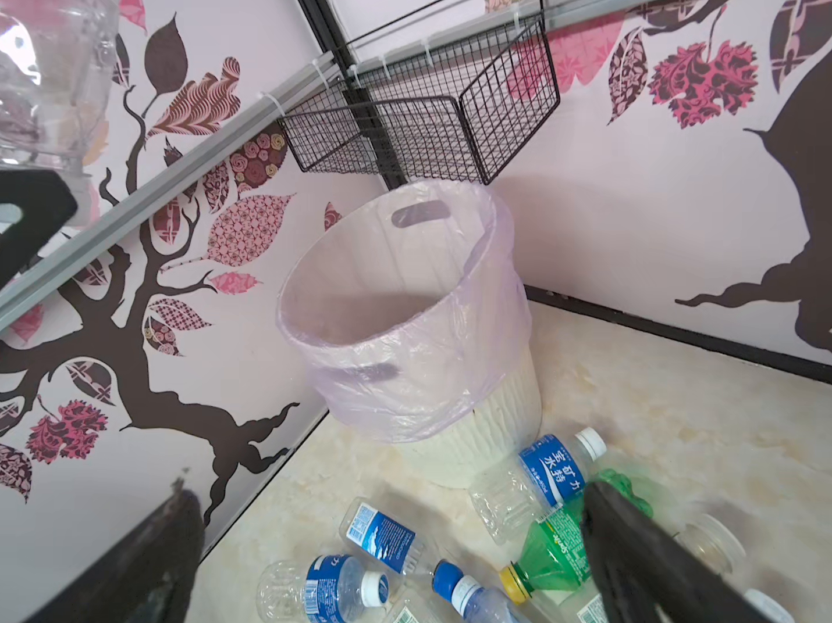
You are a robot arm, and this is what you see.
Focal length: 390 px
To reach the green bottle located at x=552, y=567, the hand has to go right.
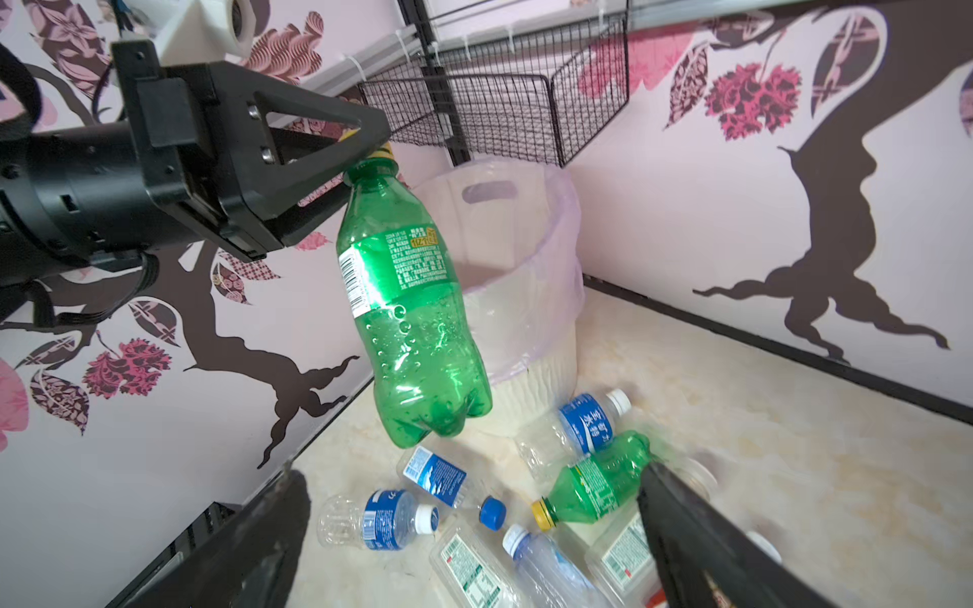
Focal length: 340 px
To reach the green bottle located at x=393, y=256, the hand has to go left.
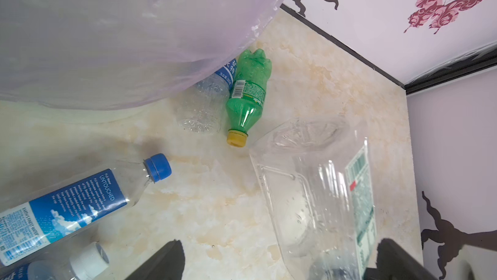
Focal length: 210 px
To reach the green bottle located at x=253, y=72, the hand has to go left.
